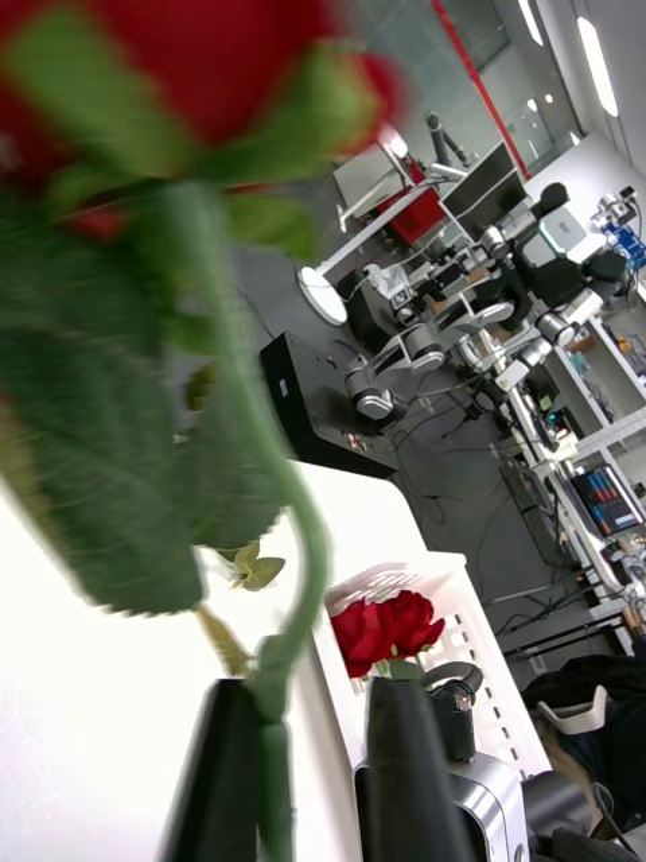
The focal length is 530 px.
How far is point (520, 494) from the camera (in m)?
4.953
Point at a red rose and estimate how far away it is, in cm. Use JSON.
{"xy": [362, 636], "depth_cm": 57.8}
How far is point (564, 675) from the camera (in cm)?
173.9
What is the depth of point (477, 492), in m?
4.032
